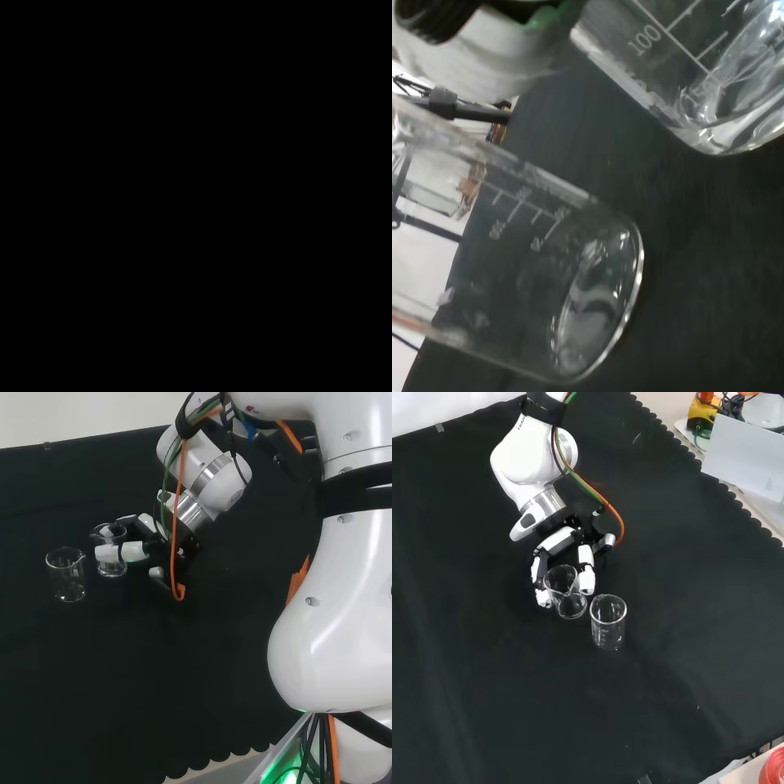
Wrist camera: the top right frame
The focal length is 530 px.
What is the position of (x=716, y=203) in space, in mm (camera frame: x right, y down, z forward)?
(37, 2, 153)

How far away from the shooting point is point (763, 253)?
0.126 m

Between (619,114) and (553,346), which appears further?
(619,114)

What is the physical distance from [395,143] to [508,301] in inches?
2.32

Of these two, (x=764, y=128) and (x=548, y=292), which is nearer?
(x=764, y=128)

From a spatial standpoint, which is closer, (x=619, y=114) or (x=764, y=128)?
(x=764, y=128)

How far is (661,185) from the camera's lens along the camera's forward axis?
18.8 centimetres

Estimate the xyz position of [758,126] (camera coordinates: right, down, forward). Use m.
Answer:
(0.045, -0.018, 0.140)

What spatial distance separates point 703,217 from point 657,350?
40mm

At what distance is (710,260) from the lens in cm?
14.2

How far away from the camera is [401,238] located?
15.1 cm

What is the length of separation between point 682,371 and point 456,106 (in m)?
0.531

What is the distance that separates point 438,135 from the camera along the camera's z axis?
15.6cm

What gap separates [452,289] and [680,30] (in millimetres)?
97

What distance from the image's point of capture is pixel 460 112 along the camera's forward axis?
2.027 feet

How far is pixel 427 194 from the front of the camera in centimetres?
15.4

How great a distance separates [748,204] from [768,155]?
0.57 inches

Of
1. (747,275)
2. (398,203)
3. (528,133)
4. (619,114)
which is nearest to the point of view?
(747,275)

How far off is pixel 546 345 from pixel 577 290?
0.021m

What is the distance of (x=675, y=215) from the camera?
0.170 metres

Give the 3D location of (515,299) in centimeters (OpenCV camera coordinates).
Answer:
(-2.3, 3.3, 16.7)

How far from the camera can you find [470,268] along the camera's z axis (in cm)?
16.1

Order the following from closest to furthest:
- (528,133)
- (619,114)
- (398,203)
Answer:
(398,203) → (619,114) → (528,133)
